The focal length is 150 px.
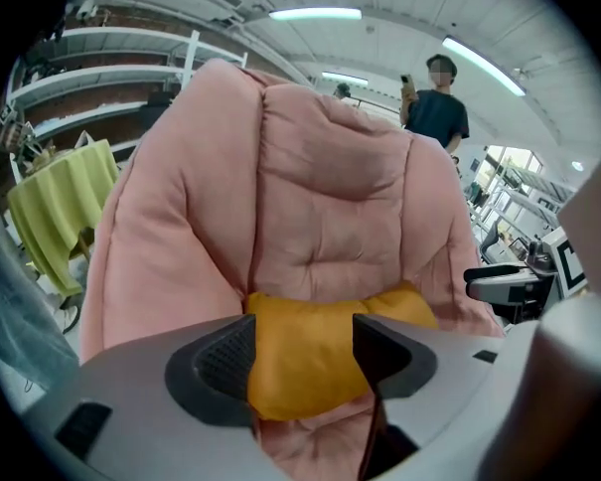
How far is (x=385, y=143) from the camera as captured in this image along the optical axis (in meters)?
0.263

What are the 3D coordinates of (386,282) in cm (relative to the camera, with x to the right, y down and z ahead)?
(20.8, 10.2, 32.4)

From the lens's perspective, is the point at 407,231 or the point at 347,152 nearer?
the point at 347,152

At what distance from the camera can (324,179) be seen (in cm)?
27.3

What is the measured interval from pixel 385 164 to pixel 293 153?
0.202m

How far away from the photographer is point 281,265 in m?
0.264

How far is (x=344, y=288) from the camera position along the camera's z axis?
305mm

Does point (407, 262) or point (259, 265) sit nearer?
point (259, 265)

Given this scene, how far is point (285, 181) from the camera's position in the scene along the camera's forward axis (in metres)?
0.252

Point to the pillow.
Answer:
(314, 359)

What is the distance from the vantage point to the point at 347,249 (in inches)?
12.46

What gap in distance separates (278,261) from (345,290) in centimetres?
15.7

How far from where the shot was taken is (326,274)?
0.304 meters

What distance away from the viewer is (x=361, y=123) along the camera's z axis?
240 mm

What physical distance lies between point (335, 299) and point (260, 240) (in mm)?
192

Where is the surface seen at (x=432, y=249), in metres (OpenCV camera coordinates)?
(0.313, 0.022, 0.285)

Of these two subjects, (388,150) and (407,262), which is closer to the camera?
(388,150)

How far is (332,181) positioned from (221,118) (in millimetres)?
212
